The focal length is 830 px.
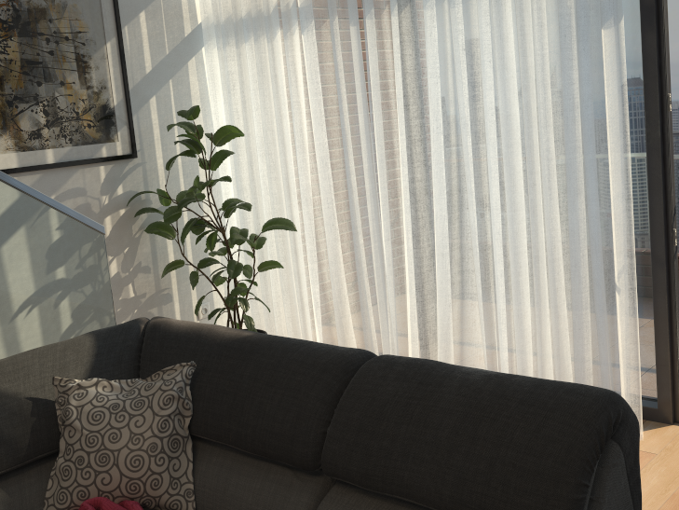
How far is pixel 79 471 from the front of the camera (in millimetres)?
2170

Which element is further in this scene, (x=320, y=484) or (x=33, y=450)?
(x=33, y=450)

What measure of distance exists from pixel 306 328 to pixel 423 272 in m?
0.86

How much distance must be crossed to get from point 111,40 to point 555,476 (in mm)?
3291

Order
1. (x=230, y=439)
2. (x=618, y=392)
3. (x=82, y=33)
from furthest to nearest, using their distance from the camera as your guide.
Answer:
(x=82, y=33) → (x=618, y=392) → (x=230, y=439)

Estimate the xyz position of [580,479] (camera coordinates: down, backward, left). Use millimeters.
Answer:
(423, -1580, -456)

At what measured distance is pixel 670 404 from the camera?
335cm

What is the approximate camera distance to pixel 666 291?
327 cm

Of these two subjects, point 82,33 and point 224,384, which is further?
point 82,33

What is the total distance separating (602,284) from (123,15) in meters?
2.67

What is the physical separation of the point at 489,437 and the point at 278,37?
114 inches

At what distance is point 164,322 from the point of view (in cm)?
265

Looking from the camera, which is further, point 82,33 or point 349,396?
point 82,33

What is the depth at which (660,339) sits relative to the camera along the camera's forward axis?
3321 millimetres

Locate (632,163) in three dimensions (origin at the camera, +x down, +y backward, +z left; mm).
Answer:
(-370, -3326, -1188)

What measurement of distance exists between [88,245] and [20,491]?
0.88m

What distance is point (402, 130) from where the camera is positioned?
365 cm

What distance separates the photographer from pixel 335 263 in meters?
4.13

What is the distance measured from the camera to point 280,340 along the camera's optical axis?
2302 mm

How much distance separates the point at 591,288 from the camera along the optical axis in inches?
131

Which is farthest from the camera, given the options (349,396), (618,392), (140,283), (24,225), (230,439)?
(140,283)

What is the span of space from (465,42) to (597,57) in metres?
0.56

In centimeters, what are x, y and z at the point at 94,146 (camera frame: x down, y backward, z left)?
(-53, -405, 121)
